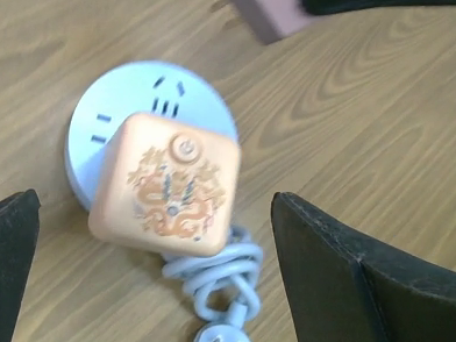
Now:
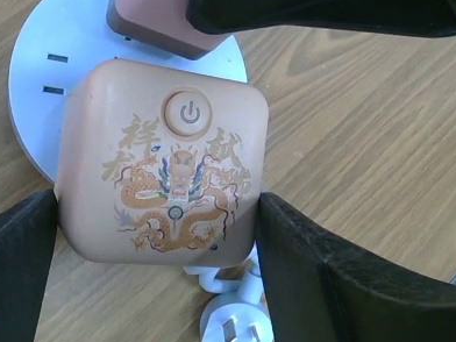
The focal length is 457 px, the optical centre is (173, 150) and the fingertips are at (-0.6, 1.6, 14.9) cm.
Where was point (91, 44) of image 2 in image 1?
[128, 109]
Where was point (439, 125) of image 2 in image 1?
[391, 187]
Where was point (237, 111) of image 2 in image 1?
[220, 149]
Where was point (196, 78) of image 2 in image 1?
[193, 128]
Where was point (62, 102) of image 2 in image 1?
[103, 147]
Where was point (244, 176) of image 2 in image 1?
[221, 193]
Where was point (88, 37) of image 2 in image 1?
[125, 104]
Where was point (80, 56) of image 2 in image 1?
[120, 117]
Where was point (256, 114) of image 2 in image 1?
[232, 154]
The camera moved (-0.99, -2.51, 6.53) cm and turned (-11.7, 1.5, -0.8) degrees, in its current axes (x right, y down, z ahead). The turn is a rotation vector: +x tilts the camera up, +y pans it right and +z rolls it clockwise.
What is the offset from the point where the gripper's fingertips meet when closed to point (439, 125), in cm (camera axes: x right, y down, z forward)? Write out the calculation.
In image 1: (391, 187)
Lens distortion: small
With the camera's turn undone = (391, 187) rotated by (11.7, -1.5, 0.8) degrees = (377, 96)
Disparity in x = 377 - 439 = -62 px
Pixels from centre = 377 - 173 = 204 px
Depth = (focal length * move right - pixels from centre * move ahead) / disparity = (457 * (-0.99) - 204 * 6.53) / (-62) = (-452.43 - 1332.12) / (-62) = -1784.55 / (-62) = 28.8 cm
Right of the camera ~ 17.0 cm
Down from the camera ~ -1.6 cm
Offset = (right, down, depth) - fingertips = (17.0, -1.6, 28.8) - (-0.6, 1.6, 14.9) = (17.6, -3.2, 13.9) cm
Between the fingers? no
